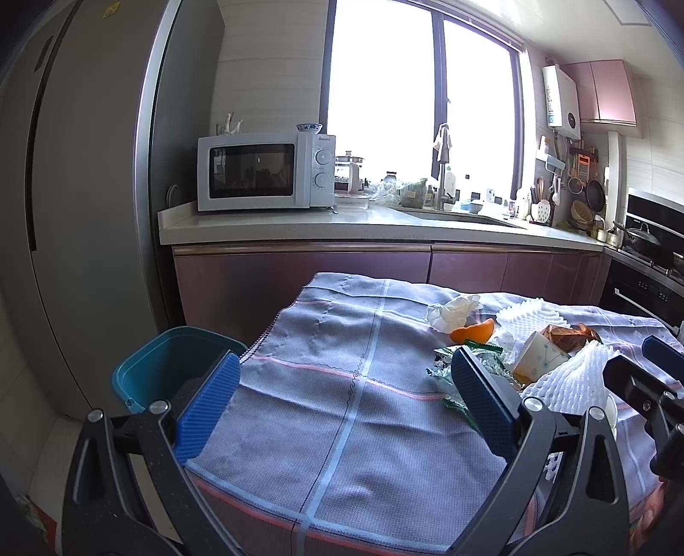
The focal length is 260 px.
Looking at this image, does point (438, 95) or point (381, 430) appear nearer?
point (381, 430)

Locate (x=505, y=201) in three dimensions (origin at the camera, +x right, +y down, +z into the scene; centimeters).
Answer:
(109.0, -50.6, 150.3)

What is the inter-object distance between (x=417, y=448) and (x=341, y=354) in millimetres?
143

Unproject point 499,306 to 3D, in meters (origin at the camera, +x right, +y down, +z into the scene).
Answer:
(0.275, 0.053, 0.409)

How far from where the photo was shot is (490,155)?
1.429 metres

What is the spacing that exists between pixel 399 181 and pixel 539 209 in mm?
1076

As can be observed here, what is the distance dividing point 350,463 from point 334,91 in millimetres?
1435

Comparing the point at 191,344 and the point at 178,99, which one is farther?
the point at 178,99

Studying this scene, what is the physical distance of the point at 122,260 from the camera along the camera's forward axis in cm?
46.0

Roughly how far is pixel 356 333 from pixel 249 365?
0.455 feet

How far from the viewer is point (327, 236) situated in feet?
2.144

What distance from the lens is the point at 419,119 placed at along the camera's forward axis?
4.069 ft

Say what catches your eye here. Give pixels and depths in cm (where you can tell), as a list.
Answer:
- tall grey fridge (77, 214)
- microwave (265, 171): 74.1 cm
- counter (342, 227): 65.5 cm
- oven (641, 291)
- teal bin (171, 368): 38.0 cm

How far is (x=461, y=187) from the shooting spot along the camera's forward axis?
1272 mm

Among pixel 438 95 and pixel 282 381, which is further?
pixel 438 95

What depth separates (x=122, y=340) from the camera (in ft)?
1.699

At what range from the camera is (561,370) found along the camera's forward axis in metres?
0.166

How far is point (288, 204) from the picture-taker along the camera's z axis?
78.1 cm
